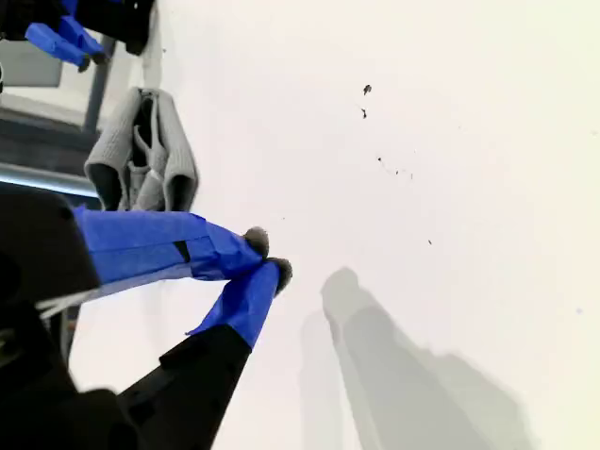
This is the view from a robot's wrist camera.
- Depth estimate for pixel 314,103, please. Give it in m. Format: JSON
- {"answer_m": 0.19}
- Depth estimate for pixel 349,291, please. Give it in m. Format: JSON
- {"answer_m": 0.15}
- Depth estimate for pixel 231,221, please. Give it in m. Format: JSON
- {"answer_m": 0.24}
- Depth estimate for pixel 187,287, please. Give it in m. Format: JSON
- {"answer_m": 0.27}
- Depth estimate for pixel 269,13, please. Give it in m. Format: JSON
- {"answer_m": 0.25}
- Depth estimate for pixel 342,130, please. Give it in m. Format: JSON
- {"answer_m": 0.17}
